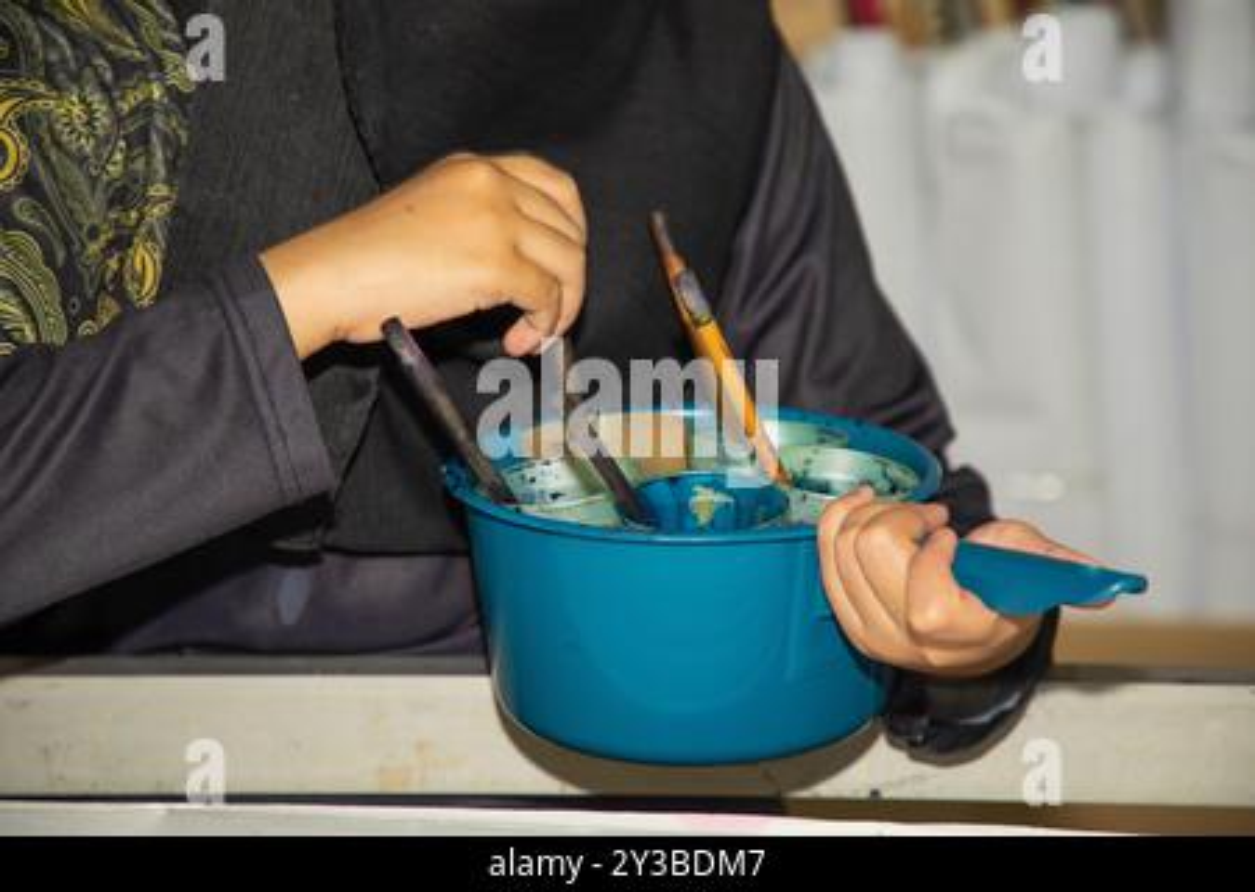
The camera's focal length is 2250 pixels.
Prompt: If you measured straight from the black brush handle at pixel (444, 411) to the paintbrush at pixel (715, 349) with a ruler, what would you get? A rough figure will do.
Response: roughly 5in

Prompt: What's the depth to the paintbrush at pixel (715, 349)? A rough figure will do.
Response: roughly 35in

Prompt: How far off is the black brush handle at pixel (444, 411) from whoever took this picture? A rough figure will do.
Response: roughly 33in

Prompt: What's the depth of the spot at pixel (787, 344) in this frame? A rough figure will do.
Response: roughly 44in

